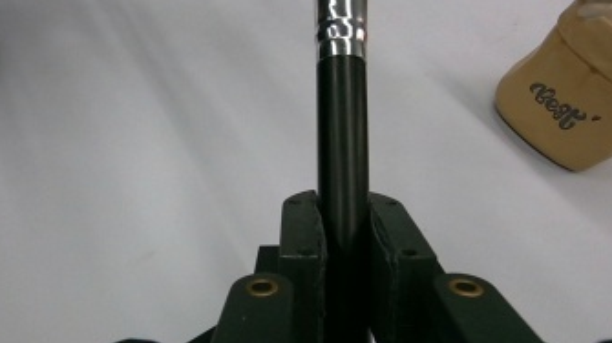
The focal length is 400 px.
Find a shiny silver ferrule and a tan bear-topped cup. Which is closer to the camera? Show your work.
Shiny silver ferrule: pixel (340, 22), depth: about 8.0 cm
Tan bear-topped cup: pixel (589, 93), depth: about 20.4 cm
Compare the depths: 8.0 < 20.4
Closer to the camera: shiny silver ferrule
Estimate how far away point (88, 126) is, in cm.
20.9
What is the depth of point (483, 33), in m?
0.314
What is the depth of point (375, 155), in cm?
22.5
